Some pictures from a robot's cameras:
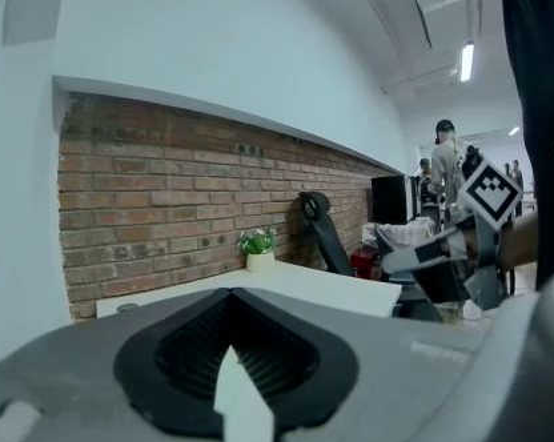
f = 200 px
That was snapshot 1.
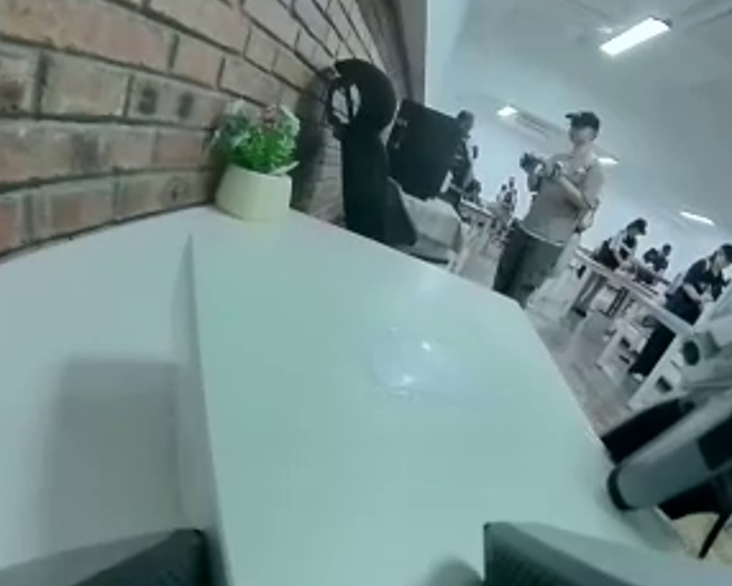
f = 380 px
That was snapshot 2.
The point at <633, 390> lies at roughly 295 cm from the camera.
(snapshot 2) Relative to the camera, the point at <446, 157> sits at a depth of 202 cm.
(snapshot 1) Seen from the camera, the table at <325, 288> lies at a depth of 72 cm.
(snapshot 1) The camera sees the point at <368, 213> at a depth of 220 cm.
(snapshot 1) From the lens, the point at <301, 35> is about 104 cm away.
